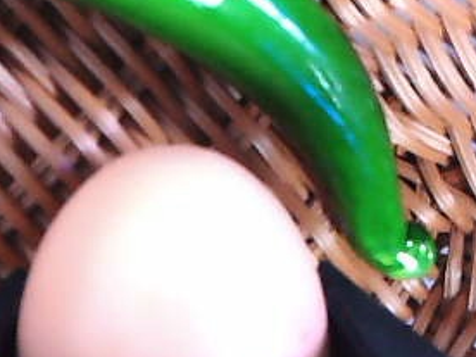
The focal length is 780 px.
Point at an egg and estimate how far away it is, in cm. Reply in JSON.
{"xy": [171, 330], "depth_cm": 8.7}
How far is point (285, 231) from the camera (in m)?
0.102
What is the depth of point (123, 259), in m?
0.092
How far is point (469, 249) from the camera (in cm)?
14.9
